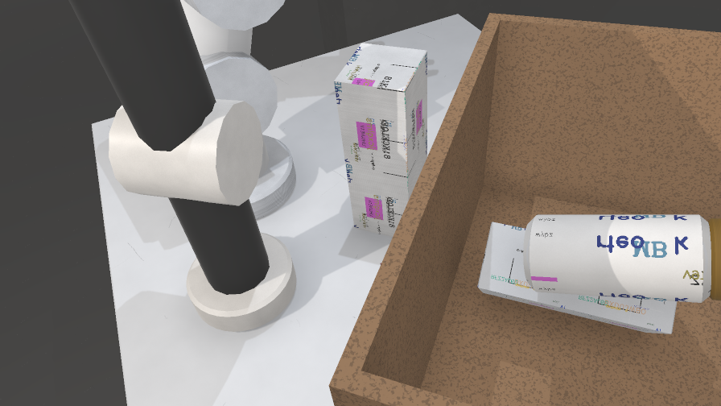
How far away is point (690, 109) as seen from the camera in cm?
50.5

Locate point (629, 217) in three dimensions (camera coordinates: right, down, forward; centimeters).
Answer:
(19.8, 1.0, 39.7)

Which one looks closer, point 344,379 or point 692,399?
point 344,379

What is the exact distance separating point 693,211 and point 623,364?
0.205m

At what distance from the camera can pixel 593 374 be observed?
48.3cm

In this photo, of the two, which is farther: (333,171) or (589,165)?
(333,171)

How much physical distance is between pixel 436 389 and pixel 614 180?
11.89 inches

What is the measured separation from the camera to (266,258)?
554 mm

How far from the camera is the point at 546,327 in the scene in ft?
1.707

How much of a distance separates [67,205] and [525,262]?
5.888 ft

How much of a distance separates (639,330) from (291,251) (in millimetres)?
365

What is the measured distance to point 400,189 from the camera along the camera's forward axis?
0.563 meters

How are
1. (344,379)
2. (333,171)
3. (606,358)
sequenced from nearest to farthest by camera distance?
1. (344,379)
2. (606,358)
3. (333,171)

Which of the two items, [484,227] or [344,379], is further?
[484,227]

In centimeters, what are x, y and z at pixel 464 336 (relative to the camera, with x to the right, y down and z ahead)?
(10.1, 12.9, 52.1)

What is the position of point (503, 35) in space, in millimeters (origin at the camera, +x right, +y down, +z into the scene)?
(138, -162, 519)

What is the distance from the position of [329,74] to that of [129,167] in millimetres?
512

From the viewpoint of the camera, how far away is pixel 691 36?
461mm

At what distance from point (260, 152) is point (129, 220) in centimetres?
29.7

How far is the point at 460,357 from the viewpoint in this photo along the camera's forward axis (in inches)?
19.93

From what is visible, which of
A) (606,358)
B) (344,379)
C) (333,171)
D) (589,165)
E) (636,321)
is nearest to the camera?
(344,379)

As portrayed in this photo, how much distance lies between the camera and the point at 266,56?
7.902 ft

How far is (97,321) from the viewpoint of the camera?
1.474m
